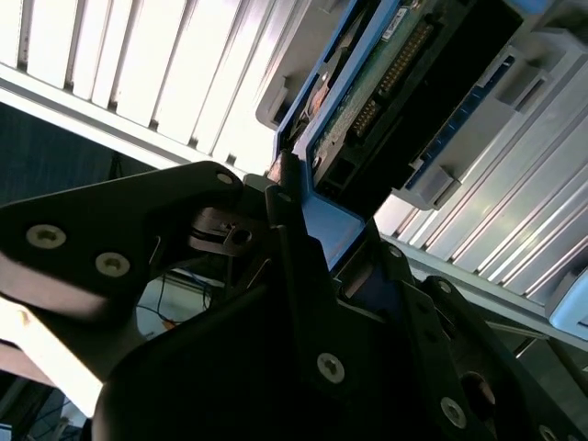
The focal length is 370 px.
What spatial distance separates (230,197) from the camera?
0.363 feet

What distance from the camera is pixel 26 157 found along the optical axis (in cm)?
126.6

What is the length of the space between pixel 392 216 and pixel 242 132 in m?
0.181

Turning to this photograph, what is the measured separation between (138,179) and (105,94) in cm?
28.8

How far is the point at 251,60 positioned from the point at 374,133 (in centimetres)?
23.0

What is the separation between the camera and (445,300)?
117mm

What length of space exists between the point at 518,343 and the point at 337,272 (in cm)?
172.8

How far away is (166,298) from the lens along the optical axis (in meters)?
1.388

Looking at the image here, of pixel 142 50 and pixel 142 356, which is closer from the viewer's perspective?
pixel 142 356

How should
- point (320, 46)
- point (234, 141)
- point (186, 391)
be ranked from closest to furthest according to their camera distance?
1. point (186, 391)
2. point (320, 46)
3. point (234, 141)

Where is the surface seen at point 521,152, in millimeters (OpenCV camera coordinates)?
(224, -64, 354)

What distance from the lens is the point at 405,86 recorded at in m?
0.114

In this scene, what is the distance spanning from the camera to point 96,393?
0.063 m

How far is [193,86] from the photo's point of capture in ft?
1.074

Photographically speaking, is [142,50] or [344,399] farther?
[142,50]

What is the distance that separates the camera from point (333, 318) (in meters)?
0.079

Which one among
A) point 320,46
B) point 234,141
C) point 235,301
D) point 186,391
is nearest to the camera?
point 186,391

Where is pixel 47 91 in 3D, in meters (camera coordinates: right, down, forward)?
(-0.225, -0.116, 0.330)

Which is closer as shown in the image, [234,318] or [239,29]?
[234,318]

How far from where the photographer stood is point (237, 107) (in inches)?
13.25

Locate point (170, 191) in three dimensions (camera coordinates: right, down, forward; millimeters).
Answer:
(-33, -7, 98)

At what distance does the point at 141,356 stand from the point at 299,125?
0.175 metres

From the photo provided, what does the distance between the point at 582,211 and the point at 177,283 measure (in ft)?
4.072
